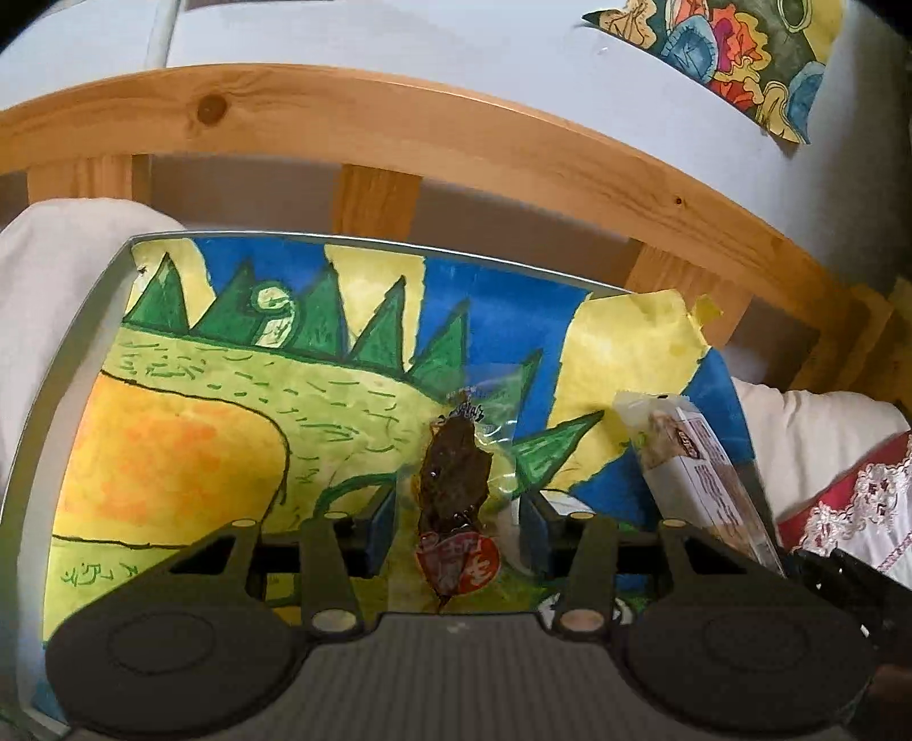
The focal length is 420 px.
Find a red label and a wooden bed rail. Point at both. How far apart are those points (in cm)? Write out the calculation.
Red label: pixel (457, 564), depth ≈ 13.5 cm
Wooden bed rail: pixel (707, 248), depth ≈ 23.7 cm
Gap in the image plane ≈ 23.0 cm
Depth gap = 23.7 - 13.5 = 10.2 cm
Straight-line distance = √(gap in the image plane² + depth gap²) = √(23.0² + 10.2²) = 25.2 cm
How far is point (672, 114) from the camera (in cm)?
23.7
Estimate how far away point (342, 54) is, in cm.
20.1
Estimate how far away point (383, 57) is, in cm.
20.7
